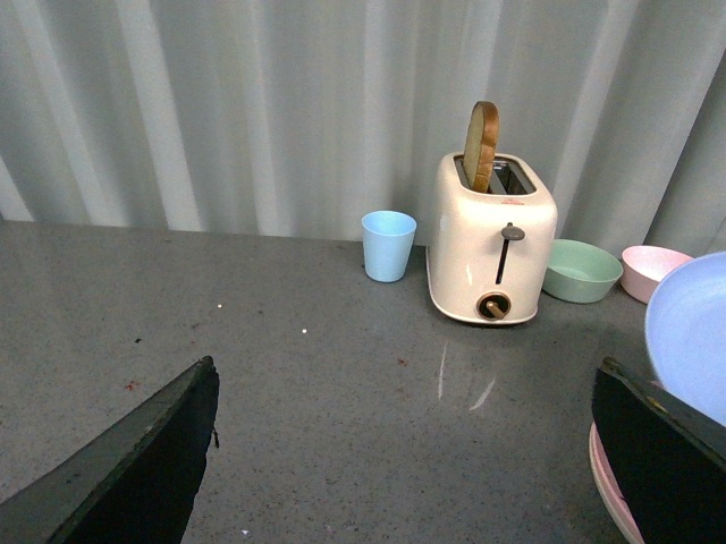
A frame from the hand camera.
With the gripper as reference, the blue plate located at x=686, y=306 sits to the right.
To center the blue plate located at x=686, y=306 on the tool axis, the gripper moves 23.7 centimeters to the right and 11.8 centimeters down.
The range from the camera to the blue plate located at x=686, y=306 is 33.9 centimeters.
